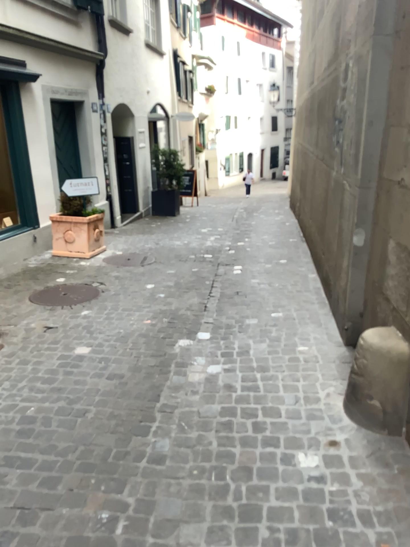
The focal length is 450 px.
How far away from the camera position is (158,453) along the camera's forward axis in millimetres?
2182

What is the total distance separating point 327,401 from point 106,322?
1.98 meters

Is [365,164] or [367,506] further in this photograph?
[365,164]

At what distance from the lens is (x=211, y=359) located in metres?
3.14

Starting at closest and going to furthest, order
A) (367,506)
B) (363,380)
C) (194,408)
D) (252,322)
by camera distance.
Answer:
(367,506) < (363,380) < (194,408) < (252,322)

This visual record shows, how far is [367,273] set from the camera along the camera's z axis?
9.83ft

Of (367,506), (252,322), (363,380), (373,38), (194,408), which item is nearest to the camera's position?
(367,506)

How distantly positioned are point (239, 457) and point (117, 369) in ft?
3.80

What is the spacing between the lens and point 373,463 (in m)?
2.07

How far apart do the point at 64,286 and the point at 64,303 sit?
54cm

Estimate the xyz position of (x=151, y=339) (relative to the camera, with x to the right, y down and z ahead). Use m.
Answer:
(-0.41, 0.56, 3.47)

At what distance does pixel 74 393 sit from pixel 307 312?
6.90ft

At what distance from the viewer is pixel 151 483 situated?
199 cm

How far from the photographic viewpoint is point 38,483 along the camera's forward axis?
198 centimetres

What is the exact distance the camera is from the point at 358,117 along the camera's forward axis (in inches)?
125

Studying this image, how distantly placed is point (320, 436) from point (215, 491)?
648 mm

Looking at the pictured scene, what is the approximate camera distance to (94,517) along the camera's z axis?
1.81 meters

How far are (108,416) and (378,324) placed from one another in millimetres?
1730

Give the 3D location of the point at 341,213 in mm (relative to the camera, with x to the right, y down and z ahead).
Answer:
(1081, -423, 3512)

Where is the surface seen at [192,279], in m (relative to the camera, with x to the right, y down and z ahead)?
(-0.13, 0.14, 4.91)

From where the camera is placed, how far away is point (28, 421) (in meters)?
2.43

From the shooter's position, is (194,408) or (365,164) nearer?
(194,408)

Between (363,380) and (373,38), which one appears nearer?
(363,380)
